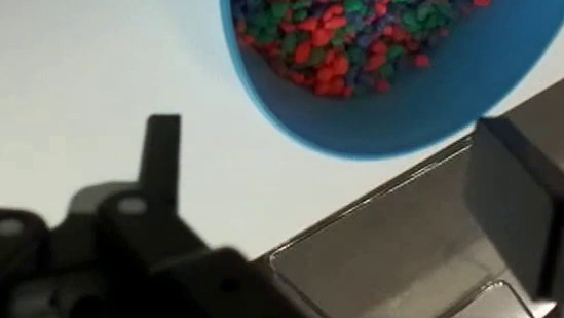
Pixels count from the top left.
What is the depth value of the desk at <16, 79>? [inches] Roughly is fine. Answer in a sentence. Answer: The depth of the desk at <16, 79> is 11 inches.
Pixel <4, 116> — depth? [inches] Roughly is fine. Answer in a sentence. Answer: Measured from the camera, pixel <4, 116> is 11 inches away.
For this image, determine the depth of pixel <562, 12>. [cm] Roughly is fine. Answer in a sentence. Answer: The camera sees pixel <562, 12> at a depth of 34 centimeters.
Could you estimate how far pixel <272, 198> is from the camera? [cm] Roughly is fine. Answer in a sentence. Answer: The distance from the camera to pixel <272, 198> is 38 centimeters.
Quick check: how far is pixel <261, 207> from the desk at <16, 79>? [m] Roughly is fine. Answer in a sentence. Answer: Taking depth into account, pixel <261, 207> and the desk at <16, 79> are 0.15 meters apart.
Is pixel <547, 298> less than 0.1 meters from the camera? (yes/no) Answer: no
